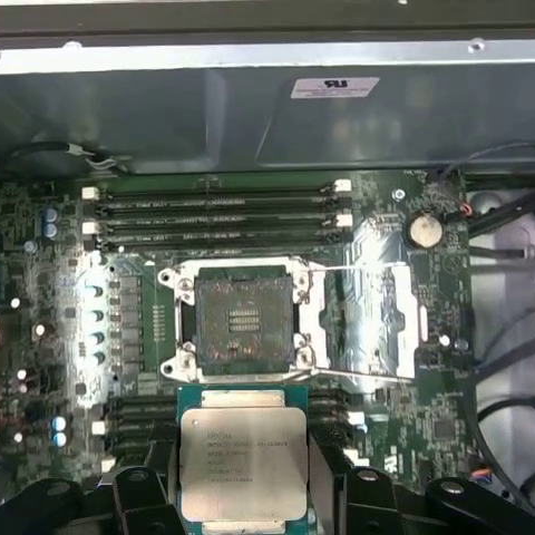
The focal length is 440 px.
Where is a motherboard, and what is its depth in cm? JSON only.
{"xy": [29, 280], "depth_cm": 27.1}
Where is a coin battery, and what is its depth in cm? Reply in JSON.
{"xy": [426, 229], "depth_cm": 27.0}
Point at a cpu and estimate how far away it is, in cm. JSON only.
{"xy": [243, 459], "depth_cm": 15.0}
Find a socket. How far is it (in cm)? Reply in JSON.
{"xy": [243, 321], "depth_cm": 26.9}
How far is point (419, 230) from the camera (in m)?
0.271
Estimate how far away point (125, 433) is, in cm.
26.5
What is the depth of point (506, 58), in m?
0.128
